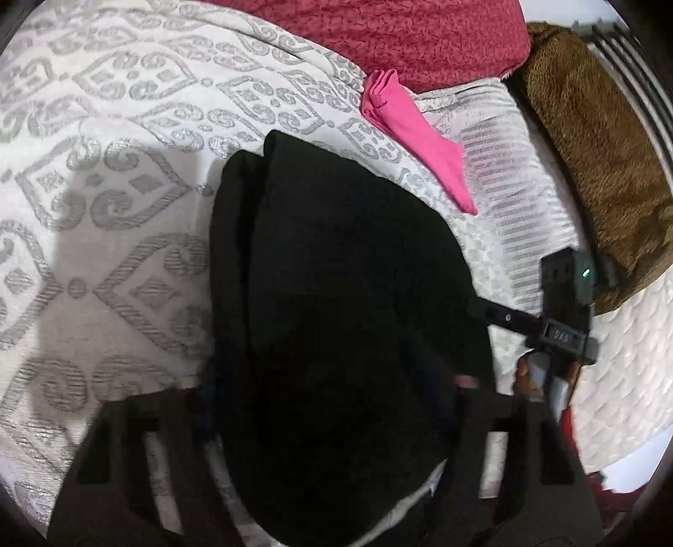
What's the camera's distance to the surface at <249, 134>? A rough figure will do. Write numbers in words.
seventeen centimetres
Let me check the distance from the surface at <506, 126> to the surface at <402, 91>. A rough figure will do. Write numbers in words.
thirty-two centimetres
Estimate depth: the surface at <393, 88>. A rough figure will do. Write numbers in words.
thirty-six centimetres
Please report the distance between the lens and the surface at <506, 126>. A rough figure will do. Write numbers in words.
forty-six centimetres
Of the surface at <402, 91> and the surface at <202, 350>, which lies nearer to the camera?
the surface at <202, 350>
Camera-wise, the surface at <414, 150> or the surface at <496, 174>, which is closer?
the surface at <414, 150>
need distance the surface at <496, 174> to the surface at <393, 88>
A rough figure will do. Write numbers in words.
thirty-five centimetres
